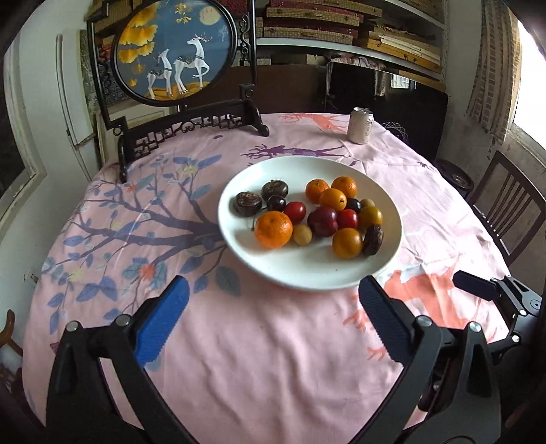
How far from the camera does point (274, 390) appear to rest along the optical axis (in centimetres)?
14.5

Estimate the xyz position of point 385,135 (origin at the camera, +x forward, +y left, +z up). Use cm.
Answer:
(55.0, -35.0, 25.4)

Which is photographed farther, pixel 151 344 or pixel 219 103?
pixel 219 103

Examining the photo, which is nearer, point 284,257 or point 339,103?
point 284,257

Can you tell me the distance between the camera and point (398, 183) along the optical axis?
0.372 meters

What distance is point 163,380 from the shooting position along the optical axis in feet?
0.457

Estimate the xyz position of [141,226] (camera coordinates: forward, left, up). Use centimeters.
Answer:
(29.1, 21.2, -1.6)

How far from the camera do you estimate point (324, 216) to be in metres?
0.253

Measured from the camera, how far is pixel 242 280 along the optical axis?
0.760ft

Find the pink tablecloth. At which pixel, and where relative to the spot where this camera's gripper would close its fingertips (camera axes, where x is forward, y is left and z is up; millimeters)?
(239, 342), offset (50, 33, -90)

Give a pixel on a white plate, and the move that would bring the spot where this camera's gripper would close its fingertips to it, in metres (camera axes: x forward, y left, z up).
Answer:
[307, 277], offset (0.095, -0.039, -0.032)

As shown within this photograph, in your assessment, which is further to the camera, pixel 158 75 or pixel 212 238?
pixel 158 75

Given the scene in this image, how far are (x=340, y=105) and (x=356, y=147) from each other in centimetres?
79.3

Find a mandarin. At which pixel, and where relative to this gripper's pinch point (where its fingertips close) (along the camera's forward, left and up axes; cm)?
(273, 229), offset (10.7, -0.1, 2.1)

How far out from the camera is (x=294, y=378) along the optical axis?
0.504ft

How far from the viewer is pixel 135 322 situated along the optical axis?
65 millimetres

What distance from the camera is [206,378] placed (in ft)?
0.489

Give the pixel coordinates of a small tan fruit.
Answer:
[302,234]

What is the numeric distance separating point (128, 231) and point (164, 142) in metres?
0.320

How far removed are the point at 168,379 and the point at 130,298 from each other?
0.366ft

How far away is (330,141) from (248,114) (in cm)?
23.5
